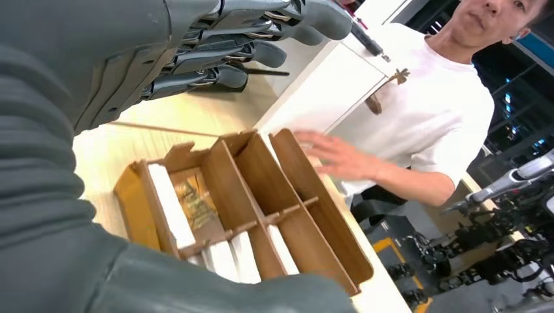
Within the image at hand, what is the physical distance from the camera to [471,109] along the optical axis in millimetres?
682
